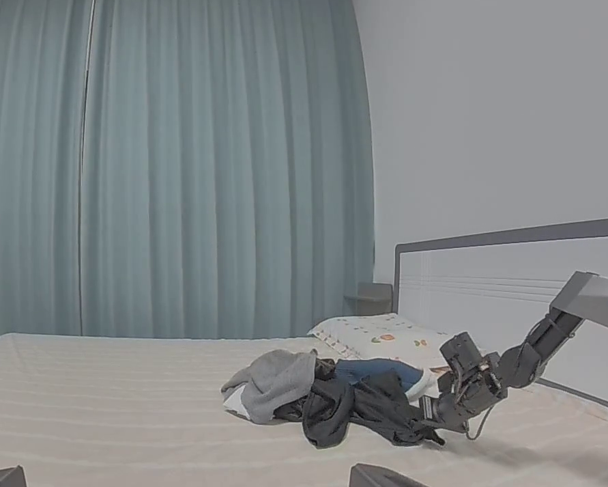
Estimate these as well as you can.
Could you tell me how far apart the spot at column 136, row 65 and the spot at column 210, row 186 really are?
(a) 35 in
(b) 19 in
a
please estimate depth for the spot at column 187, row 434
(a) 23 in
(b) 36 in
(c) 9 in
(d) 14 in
a
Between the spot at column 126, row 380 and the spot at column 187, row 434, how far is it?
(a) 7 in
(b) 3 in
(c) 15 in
c
